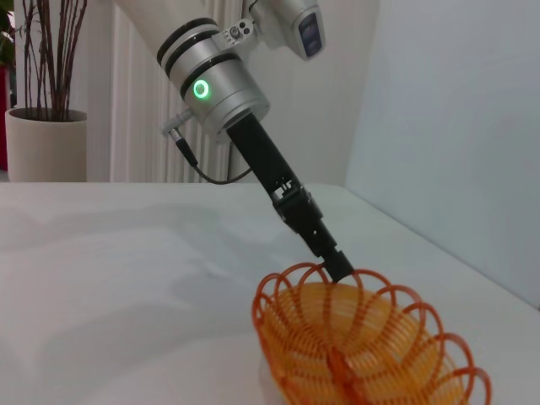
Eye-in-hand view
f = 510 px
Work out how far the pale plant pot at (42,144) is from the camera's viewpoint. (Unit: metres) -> The pale plant pot at (42,144) appears at a camera distance of 1.99m.
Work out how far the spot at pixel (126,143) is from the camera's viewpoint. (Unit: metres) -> The spot at pixel (126,143) appears at a camera distance of 1.69m.
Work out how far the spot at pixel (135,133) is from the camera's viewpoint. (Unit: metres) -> The spot at pixel (135,133) appears at a camera distance of 1.69m.
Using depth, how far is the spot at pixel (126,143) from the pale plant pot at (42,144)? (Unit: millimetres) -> The Euclidean distance from the spot at pixel (126,143) to the pale plant pot at (42,144) measures 507mm.
